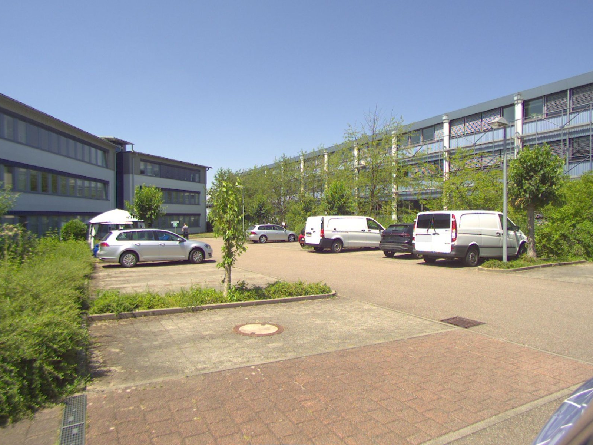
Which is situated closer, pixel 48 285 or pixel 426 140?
pixel 48 285

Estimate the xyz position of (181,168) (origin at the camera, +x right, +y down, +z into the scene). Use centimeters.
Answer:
(-1619, -726, 5098)

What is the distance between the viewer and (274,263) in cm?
1423

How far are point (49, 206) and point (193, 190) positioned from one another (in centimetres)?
2610

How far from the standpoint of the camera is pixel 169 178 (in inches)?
1913

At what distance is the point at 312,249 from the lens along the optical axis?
68.1ft

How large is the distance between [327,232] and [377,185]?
1395cm

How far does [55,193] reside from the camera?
28.8m

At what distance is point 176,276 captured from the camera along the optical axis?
11143 mm

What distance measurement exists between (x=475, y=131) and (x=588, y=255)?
61.3ft

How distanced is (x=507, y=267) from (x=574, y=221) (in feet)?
19.4

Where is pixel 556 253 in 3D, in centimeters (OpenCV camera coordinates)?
(1011, 117, 1480)

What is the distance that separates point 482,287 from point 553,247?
8.47 metres

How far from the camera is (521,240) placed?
46.5 ft

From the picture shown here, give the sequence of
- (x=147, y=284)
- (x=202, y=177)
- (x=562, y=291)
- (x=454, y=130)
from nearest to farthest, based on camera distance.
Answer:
(x=562, y=291), (x=147, y=284), (x=454, y=130), (x=202, y=177)

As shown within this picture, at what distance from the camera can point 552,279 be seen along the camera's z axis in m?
9.52

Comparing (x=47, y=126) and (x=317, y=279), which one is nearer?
(x=317, y=279)

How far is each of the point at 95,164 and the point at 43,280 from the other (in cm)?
3515

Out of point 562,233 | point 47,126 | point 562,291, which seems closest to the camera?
point 562,291

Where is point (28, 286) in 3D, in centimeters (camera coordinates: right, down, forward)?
(-335, 76, 446)

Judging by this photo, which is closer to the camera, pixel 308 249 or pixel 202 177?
pixel 308 249

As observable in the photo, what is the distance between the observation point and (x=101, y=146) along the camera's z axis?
36.2 m

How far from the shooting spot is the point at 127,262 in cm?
1371
